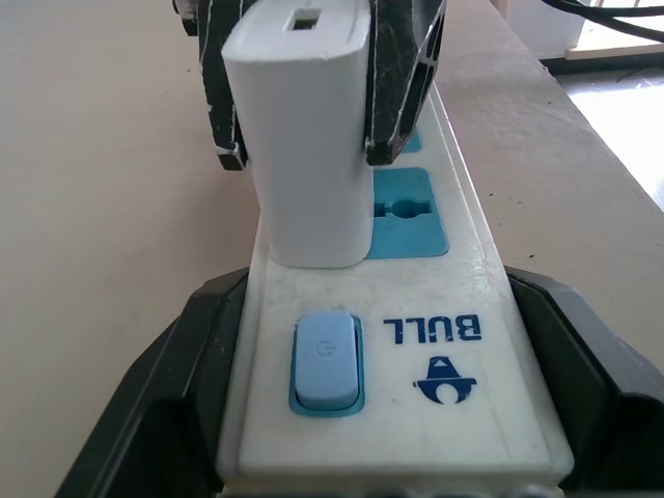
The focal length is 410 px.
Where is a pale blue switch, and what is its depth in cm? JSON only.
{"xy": [326, 350], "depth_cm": 7.6}
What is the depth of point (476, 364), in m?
0.076
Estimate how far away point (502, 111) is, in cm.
19.5
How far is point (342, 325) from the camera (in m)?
0.079
